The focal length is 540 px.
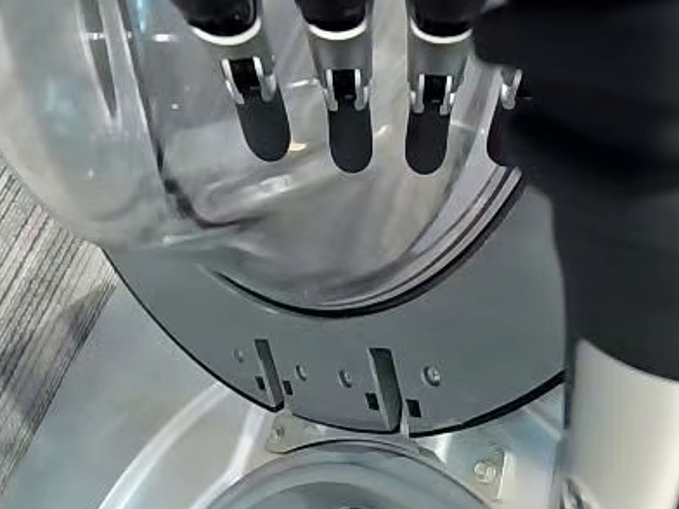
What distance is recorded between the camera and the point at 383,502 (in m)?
0.296

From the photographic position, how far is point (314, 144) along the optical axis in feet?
0.775

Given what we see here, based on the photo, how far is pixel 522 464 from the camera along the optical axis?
24.6 centimetres

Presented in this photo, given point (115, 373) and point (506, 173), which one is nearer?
point (506, 173)

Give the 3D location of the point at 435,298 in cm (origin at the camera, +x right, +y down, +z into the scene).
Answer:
(4.2, 1.9, 23.1)

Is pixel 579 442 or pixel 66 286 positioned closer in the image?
pixel 579 442

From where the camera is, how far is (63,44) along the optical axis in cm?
22.3

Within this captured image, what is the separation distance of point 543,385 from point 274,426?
0.219 m

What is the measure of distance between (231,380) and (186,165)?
16.5cm

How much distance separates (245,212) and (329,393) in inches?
4.33

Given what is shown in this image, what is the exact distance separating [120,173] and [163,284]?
14.6cm

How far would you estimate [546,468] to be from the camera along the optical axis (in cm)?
23.8

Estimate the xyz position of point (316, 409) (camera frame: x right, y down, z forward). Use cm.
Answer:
(-1.3, 8.9, 30.9)

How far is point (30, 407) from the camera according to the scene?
592 mm

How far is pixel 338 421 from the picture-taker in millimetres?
299

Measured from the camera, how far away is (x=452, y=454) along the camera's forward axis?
27.4 cm

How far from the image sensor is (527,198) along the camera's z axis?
0.189 m

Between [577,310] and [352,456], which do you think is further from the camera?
[352,456]

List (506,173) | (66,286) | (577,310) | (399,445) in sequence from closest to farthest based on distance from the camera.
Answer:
(577,310) < (506,173) < (399,445) < (66,286)

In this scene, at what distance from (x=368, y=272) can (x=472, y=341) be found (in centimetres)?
6.0

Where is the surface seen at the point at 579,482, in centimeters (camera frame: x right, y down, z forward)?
(3.4, 3.3, 7.2)

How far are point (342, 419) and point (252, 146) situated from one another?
178mm

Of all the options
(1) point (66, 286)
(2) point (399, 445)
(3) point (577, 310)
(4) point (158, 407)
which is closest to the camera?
(3) point (577, 310)
